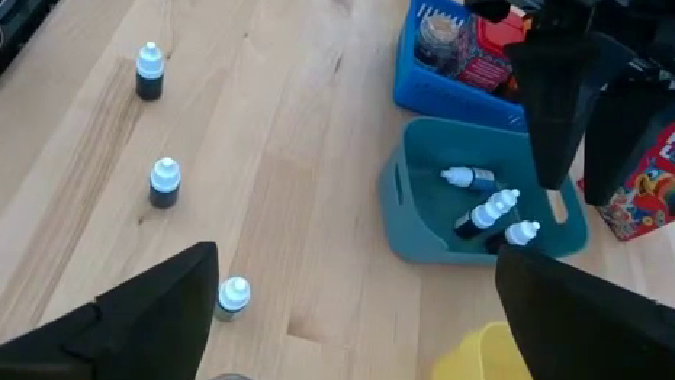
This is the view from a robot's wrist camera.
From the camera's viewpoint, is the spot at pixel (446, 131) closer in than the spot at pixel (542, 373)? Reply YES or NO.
NO
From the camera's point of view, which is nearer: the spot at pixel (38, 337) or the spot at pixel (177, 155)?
the spot at pixel (38, 337)
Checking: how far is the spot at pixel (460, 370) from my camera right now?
28.9 cm
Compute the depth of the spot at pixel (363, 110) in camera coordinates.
42.5 cm
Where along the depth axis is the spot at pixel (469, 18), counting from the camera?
43.9 cm
